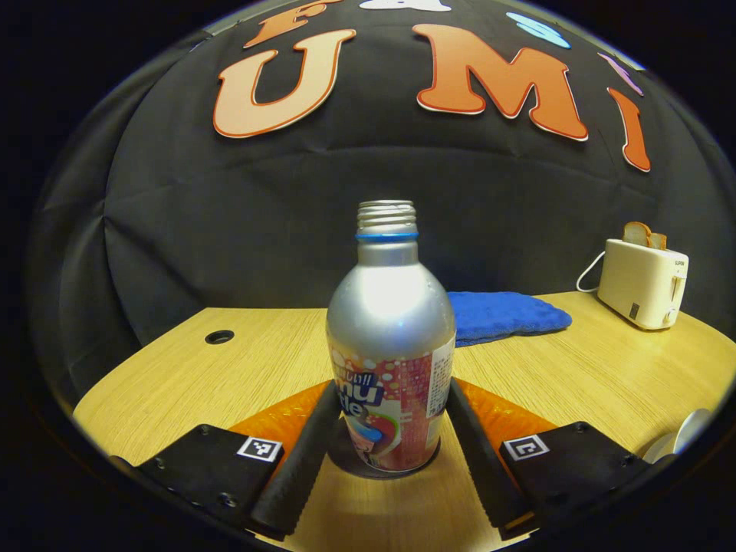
### Roughly how much farther back than the wooden table at (218, 375) is the blue cloth at (507, 317)? I need it in cm.
6.3 centimeters

### Is the dark round coaster at (357, 466) at a shallower depth than the spot at (540, 323)?
yes

### How far is the dark round coaster at (357, 466) to the blue cloth at (507, 317)? I need it in cm.
27.3 centimeters

### Distance of the spot at (527, 208) from the lens? I need it in cm.
35.9 centimeters

